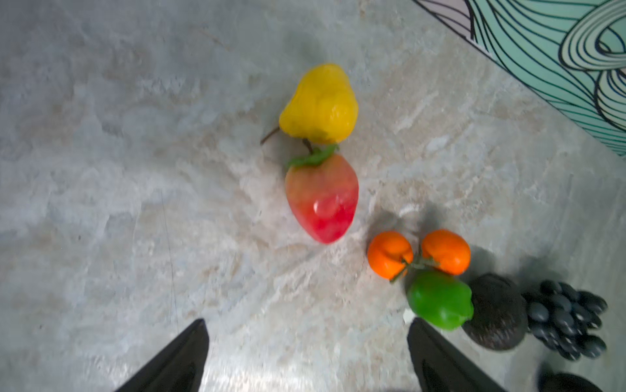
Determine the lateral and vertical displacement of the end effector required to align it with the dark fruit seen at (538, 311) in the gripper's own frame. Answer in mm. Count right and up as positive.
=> [262, -126]
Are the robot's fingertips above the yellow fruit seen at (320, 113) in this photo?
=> no
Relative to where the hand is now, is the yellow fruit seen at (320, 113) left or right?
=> right
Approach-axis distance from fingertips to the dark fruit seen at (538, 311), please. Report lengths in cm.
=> 10.5
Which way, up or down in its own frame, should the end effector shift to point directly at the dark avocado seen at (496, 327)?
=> down
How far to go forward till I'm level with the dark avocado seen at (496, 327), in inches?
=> 2.9
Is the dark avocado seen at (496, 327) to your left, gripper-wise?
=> no
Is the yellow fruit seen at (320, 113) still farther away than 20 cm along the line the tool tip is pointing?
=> no
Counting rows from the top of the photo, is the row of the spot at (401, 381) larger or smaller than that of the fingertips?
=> larger
